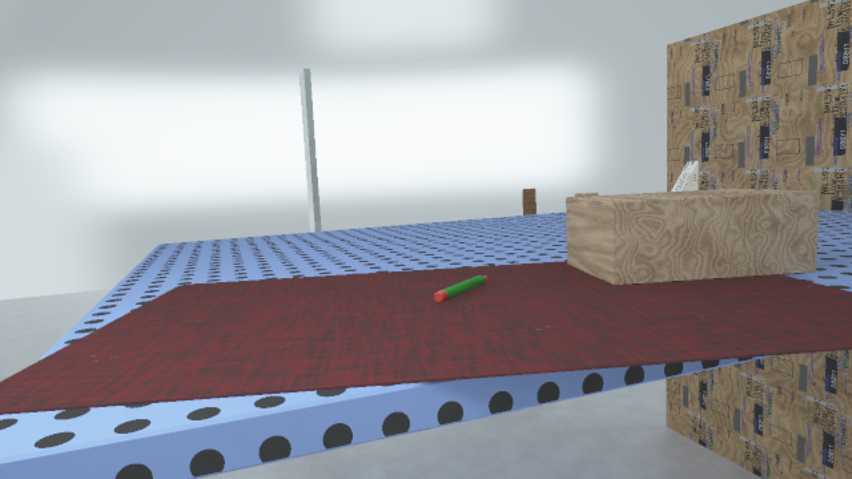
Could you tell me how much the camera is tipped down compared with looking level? 7 degrees
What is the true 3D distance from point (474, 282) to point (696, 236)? 21.4 centimetres
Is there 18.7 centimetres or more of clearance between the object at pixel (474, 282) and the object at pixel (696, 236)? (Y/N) N
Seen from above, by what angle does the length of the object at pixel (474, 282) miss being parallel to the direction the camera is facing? 32 degrees
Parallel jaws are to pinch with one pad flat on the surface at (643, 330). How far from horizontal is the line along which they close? 90 degrees
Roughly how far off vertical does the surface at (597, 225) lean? 0 degrees
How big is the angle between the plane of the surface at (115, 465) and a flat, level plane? 90 degrees
